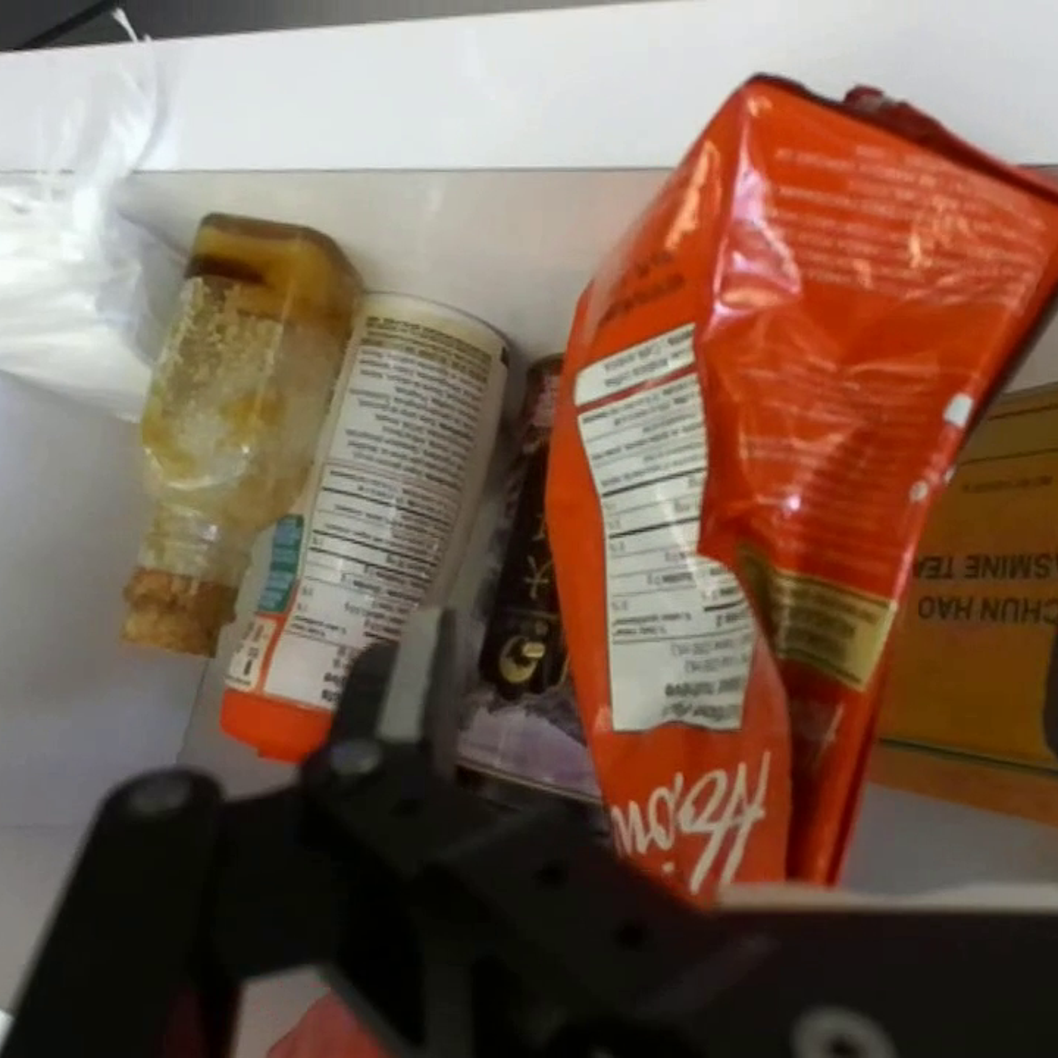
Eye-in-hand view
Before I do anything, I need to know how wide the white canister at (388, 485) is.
I'd say 0.051 meters.
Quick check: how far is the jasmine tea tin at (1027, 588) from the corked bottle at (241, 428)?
I'd say 0.209 meters.
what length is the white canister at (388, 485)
Looks like 0.145 meters.
